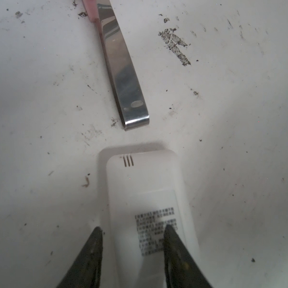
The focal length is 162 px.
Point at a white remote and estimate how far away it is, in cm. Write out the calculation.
Pixel: (146, 199)
Endpoints: (110, 226), (190, 211)
Span in the image = sqrt((190 - 110)**2 + (226 - 211)**2) = 81 px
Actual span ~ 5.2 cm
Distance from the camera = focal length * actual span / span in the image = 162 * 5.2 / 81 = 10.4 cm
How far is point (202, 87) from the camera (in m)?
0.159
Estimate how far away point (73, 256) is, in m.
0.100
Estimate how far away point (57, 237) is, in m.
0.101
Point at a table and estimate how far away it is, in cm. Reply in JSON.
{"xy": [1, 124], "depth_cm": 11.3}
